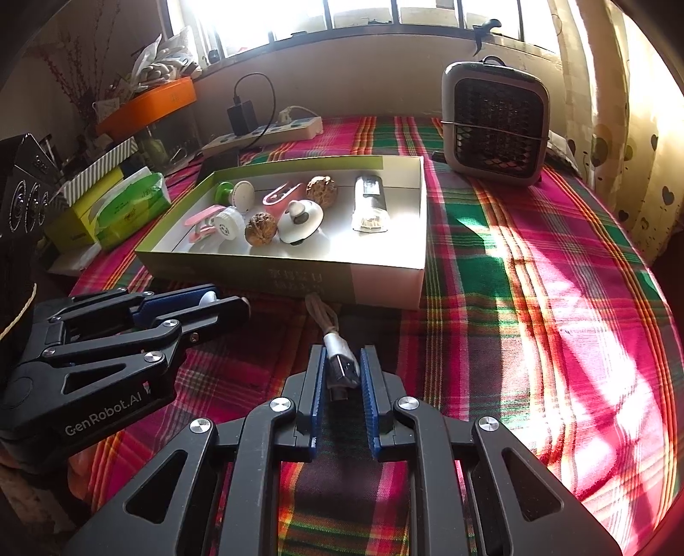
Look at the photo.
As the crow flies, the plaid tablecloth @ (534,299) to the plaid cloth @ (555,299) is 20 millimeters.
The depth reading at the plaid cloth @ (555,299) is 138 millimeters.
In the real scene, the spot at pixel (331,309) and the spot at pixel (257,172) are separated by 198 millimeters, point to point.
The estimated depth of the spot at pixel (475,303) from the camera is 149 millimeters.
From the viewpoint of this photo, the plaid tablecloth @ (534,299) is 143 millimeters away.
